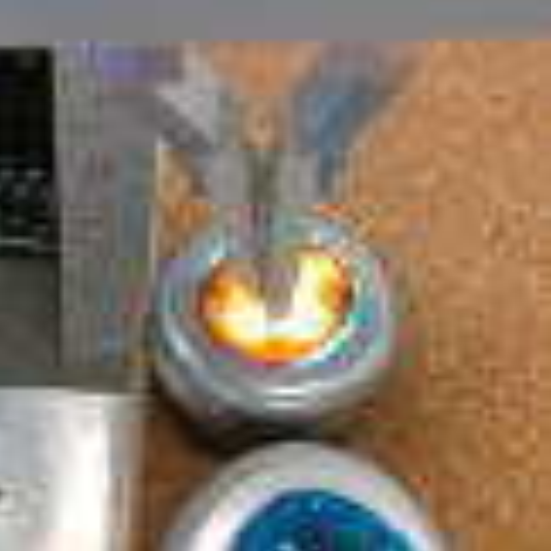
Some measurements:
Question: Which has the larger distance to the camera, pixel <268, 377> or pixel <234, 51>?
Answer: pixel <234, 51>

Question: Which one is deeper in the image, pixel <64, 255> or pixel <472, 64>?
Answer: pixel <64, 255>

Question: Estimate how far from the lens pixel <64, 119> is.
Answer: about 44.3 in

